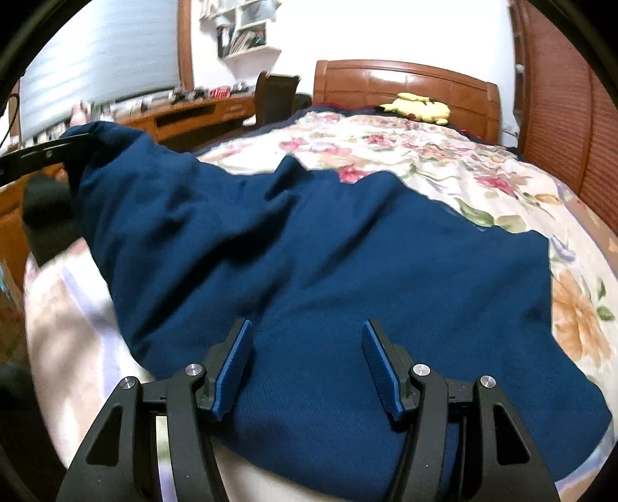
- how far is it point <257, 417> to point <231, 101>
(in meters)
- about 1.789 meters
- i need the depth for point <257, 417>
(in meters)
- about 0.078 meters
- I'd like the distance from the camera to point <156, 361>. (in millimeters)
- about 94 millimeters
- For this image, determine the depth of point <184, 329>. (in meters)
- about 0.104 meters
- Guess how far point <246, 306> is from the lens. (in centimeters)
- about 12.1 centimeters
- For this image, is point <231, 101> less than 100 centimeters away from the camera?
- no
